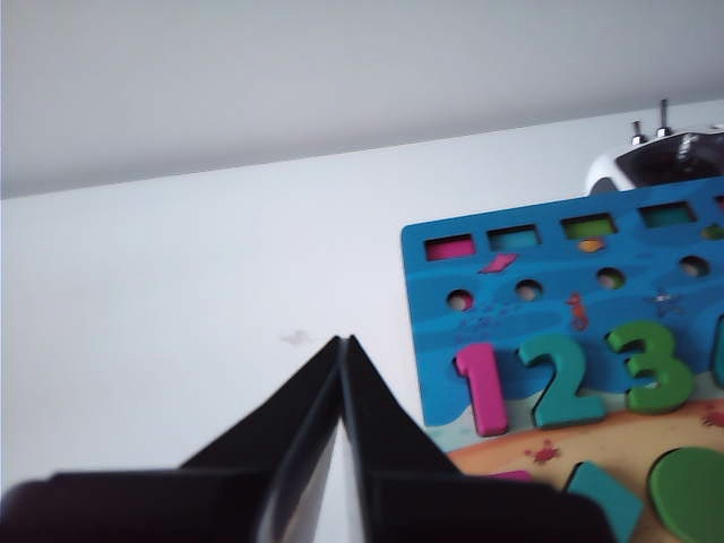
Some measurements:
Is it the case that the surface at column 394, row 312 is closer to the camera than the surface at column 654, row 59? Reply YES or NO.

YES

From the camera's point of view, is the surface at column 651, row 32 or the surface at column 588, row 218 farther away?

the surface at column 651, row 32

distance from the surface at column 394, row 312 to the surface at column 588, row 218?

0.129 m

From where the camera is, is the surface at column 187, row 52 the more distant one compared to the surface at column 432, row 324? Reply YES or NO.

YES

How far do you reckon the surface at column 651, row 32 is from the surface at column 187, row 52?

0.450 m

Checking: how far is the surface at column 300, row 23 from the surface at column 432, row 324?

0.347 m

